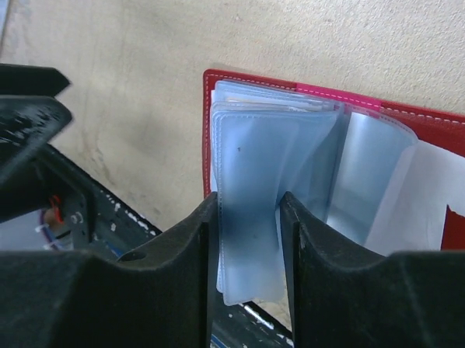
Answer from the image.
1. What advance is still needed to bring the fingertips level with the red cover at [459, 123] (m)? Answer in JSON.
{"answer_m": 0.006}
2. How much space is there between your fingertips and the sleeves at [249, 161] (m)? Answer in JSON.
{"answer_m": 0.027}
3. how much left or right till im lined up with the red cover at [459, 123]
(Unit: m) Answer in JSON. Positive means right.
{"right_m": 0.082}
